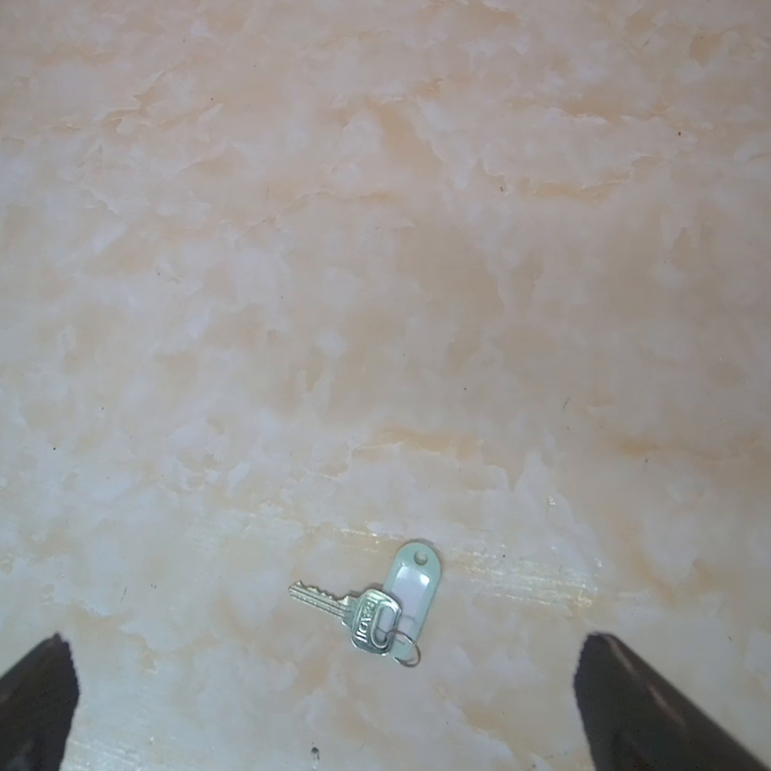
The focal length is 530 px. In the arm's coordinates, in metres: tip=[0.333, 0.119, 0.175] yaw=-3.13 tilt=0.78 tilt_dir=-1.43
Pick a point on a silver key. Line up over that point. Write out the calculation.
Silver key: at (361, 610)
Where the gripper would land: (366, 596)
Offset right in the image: about -0.002 m
Offset up in the image: about -0.005 m
Image right, in the arm's axes = (cos(yaw), sin(yaw)) = (cos(-3.13), sin(-3.13)) = (-1.000, -0.012)
Image up, in the arm's axes = (-sin(yaw), cos(yaw)) = (0.012, -1.000)
Move = offset right * image right + offset up * image up = -0.002 * (-1.000, -0.012) + (-0.005) * (0.012, -1.000) = (0.002, 0.005) m
New position = tip + move = (0.333, 0.119) + (0.002, 0.005) = (0.335, 0.124) m
Distance to move = sqrt(0.002^2 + 0.005^2) = 0.005 m
Lined up before the move (within 0.02 m)? 0.005 < 0.02, so yes
